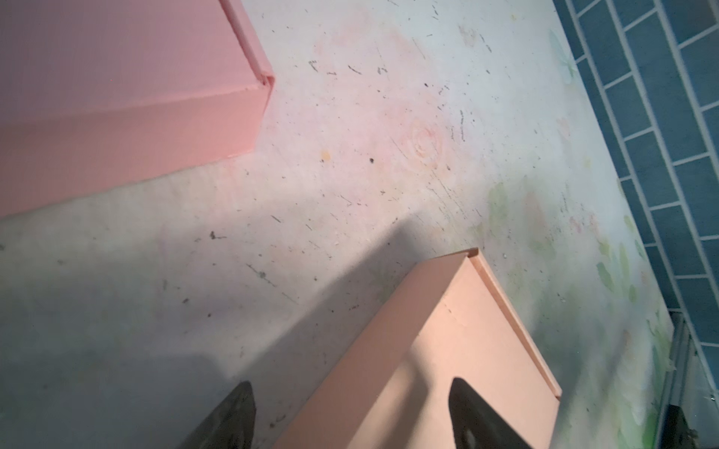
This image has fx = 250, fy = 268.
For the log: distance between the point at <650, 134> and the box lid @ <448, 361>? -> 23.9 inches
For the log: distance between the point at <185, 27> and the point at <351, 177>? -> 3.7 inches
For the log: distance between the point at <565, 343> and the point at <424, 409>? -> 9.2 inches
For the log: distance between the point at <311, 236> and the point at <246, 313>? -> 1.8 inches
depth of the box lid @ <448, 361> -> 4.3 inches
